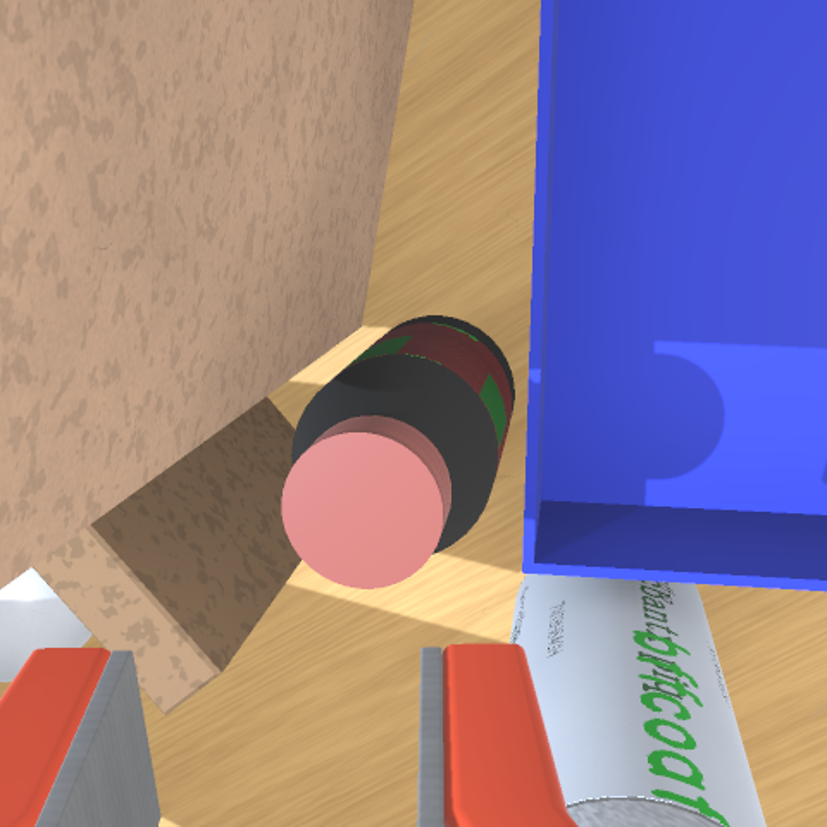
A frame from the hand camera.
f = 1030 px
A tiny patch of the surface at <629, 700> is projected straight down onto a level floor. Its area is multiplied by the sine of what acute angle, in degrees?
0°
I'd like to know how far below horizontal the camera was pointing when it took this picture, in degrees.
74°
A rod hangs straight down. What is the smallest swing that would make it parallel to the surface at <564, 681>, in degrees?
0°
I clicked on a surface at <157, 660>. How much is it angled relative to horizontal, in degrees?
0°
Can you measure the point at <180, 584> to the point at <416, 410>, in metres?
0.056 meters
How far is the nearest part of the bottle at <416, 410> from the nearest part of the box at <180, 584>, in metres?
0.017 meters
